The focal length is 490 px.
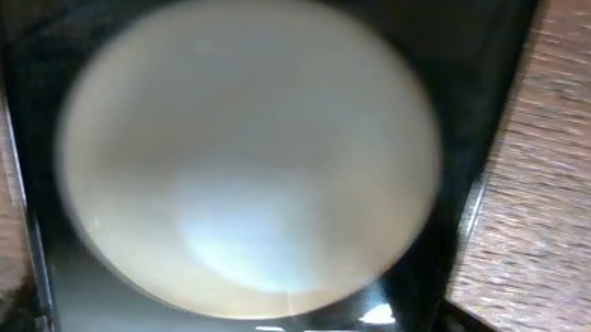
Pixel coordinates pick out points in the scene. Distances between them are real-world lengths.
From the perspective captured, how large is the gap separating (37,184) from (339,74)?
0.171 feet

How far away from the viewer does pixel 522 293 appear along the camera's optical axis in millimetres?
102

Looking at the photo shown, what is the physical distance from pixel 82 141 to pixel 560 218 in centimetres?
8.3

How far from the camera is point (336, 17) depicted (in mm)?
68

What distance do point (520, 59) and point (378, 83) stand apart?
23mm

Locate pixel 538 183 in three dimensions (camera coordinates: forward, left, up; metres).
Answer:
(0.090, -0.042, -0.003)

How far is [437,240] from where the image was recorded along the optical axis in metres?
0.089

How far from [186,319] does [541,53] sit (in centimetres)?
7.4

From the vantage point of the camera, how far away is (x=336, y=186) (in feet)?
0.254

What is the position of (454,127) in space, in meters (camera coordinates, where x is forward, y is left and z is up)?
(0.080, -0.025, 0.006)

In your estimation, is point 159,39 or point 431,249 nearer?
point 159,39

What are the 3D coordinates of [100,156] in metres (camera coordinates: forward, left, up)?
(0.071, 0.030, 0.001)

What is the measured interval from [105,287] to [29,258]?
16 mm

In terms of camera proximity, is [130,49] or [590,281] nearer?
[130,49]

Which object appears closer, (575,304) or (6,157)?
(6,157)

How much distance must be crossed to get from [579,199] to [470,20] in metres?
0.041

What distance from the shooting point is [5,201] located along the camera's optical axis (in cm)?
8.3

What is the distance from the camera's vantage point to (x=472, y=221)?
0.300ft

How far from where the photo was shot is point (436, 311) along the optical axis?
0.321 ft

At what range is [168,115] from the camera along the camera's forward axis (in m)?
0.069

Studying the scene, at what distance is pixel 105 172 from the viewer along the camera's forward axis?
0.072 metres
